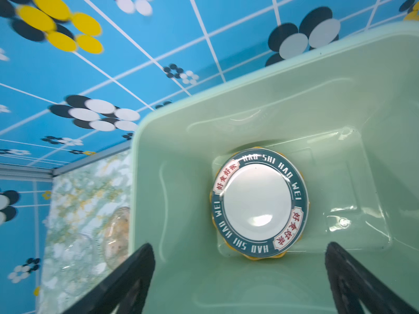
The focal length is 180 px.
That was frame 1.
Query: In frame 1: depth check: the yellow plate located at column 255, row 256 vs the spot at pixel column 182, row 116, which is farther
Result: The yellow plate located at column 255, row 256.
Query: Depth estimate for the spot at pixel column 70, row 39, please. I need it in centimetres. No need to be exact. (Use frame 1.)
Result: 29 cm.
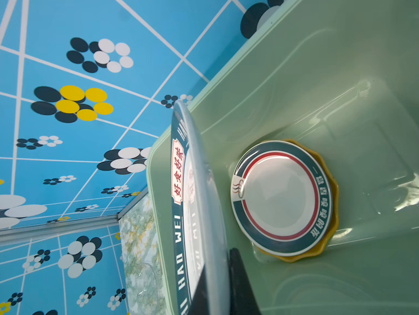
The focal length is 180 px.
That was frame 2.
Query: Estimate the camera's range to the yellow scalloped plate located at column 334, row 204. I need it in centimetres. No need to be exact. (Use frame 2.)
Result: 26 cm.
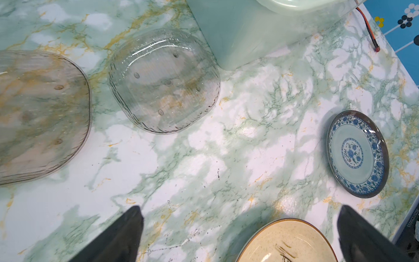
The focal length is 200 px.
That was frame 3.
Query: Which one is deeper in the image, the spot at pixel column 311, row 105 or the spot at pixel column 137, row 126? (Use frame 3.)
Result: The spot at pixel column 311, row 105.
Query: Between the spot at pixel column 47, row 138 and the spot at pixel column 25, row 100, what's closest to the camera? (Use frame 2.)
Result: The spot at pixel column 25, row 100.
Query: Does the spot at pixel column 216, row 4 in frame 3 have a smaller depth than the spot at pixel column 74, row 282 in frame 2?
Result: Yes.
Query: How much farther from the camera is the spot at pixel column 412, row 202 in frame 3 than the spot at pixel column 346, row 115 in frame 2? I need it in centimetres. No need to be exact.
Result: 11 cm.
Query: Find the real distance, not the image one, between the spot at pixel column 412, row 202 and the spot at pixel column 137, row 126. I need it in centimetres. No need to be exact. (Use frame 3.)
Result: 55 cm.
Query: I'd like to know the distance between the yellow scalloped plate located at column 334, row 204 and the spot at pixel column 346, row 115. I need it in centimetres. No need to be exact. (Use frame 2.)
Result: 13 cm.
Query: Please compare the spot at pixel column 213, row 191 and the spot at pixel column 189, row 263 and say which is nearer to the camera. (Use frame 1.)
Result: The spot at pixel column 189, row 263.
